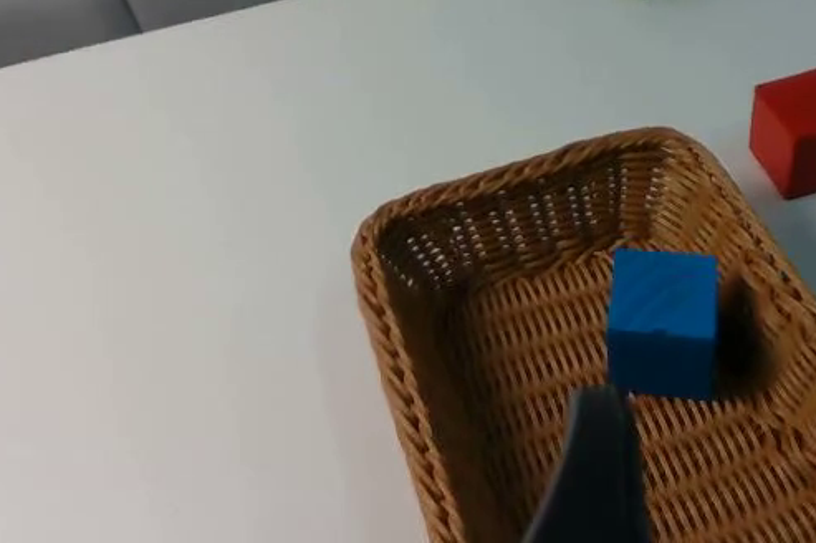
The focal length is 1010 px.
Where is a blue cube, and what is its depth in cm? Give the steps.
Location: (666, 293)
Endpoints: (657, 394), (667, 254)
Span in the image = sqrt((667 - 657)**2 + (394 - 254)**2) = 140 px
Physical span ~ 6.9 cm
Depth = focal length * physical span / span in the image = 1010 * 6.9 / 140 = 49.8 cm
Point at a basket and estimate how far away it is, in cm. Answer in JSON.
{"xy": [482, 270], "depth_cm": 56.1}
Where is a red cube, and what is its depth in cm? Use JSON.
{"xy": [813, 128], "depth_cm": 56.6}
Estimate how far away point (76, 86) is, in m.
0.734
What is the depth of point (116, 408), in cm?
53.5
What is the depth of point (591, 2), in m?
0.749
